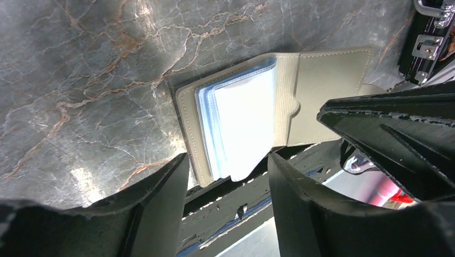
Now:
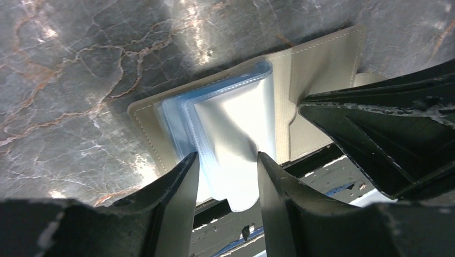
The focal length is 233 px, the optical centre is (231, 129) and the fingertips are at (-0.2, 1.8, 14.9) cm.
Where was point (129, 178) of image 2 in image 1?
[164, 150]
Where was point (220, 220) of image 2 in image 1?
[223, 199]
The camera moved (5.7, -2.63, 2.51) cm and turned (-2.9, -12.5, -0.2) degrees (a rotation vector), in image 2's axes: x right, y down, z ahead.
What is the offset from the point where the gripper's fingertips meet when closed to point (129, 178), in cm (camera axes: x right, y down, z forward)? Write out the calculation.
Same point in image 1: (164, 150)
Lens distortion: small
Corrected for the turn = (164, 150) rotated by (2.9, 12.5, 0.2) degrees = (217, 137)
Shift in x = 217 - 129 = 88 px
Pixels from centre = 217 - 231 = -14 px
Depth = (focal length * move right - pixels from centre * move ahead) / shift = (233 * 5.7 - (-14) * 2.51) / 88 = (1328.1 - (-35.14)) / 88 = 1363.24 / 88 = 15.5 cm
Right of the camera = (x - centre x) * depth / focal length = (129 - 231) * 15.5 / 233 = -6.8 cm
Down from the camera = (y - centre y) * depth / focal length = (178 - 129) * 15.5 / 233 = 3.3 cm
Offset = (right, down, depth) - fingertips = (-6.8, 3.3, 15.5) - (-0.2, 1.8, 14.9) = (-6.6, 1.5, 0.6) cm
Would the fingertips close on that exact spot? no
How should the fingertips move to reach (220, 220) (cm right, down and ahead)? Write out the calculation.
Same point in image 1: (223, 199)
Lens distortion: small
Corrected for the turn = (223, 199) rotated by (2.9, 12.5, 0.2) degrees = (274, 187)
Shift in x = 274 - 220 = 54 px
Pixels from centre = 274 - 231 = 43 px
Depth = (focal length * move right - pixels from centre * move ahead) / shift = (233 * 5.7 - 43 * 2.51) / 54 = (1328.1 - 107.93) / 54 = 1220.17 / 54 = 22.6 cm
Right of the camera = (x - centre x) * depth / focal length = (220 - 231) * 22.6 / 233 = -1.1 cm
Down from the camera = (y - centre y) * depth / focal length = (220 - 129) * 22.6 / 233 = 8.8 cm
Offset = (right, down, depth) - fingertips = (-1.1, 8.8, 22.6) - (-0.2, 1.8, 14.9) = (-0.9, 7.0, 7.7) cm
Would the fingertips close on that exact spot? no
